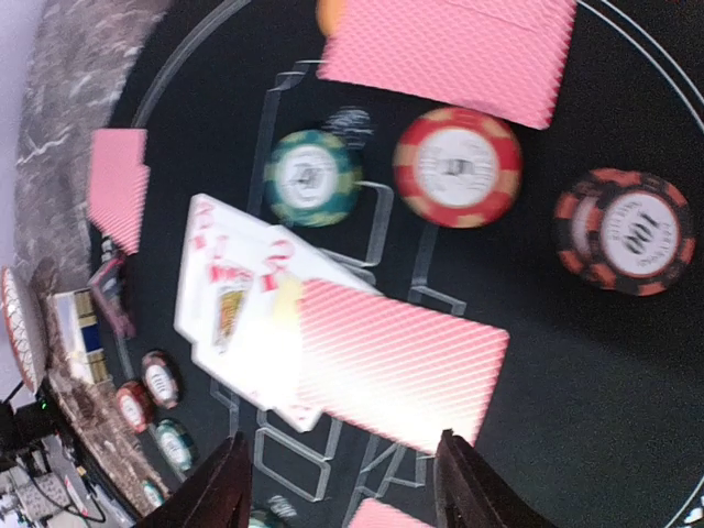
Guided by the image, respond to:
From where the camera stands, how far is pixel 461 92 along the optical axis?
11.8 cm

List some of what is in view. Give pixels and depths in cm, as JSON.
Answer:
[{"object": "face-up cards", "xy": [237, 298], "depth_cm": 19.2}, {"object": "red-backed card", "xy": [402, 364], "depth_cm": 15.0}]

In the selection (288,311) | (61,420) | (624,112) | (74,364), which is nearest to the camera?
(624,112)

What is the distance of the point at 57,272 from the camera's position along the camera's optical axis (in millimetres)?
351

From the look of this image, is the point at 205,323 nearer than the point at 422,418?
No

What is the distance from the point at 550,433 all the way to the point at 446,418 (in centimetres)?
4.4

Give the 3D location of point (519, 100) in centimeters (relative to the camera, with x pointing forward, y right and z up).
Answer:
(10.9, 6.0, 5.5)

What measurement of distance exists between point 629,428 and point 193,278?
22.8 cm

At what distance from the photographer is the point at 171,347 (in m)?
0.23

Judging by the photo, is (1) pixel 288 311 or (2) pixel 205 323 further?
(2) pixel 205 323

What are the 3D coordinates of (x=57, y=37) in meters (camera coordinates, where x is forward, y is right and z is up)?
(0.322, -0.360, 0.287)

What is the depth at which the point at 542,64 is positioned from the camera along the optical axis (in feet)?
0.34

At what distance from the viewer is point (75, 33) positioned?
0.29 meters

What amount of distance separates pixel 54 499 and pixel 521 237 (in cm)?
101.2

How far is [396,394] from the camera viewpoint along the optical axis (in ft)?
0.50

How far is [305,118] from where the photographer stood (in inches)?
6.18

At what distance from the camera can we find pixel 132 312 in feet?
0.83

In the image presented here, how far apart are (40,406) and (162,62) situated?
58.1 centimetres
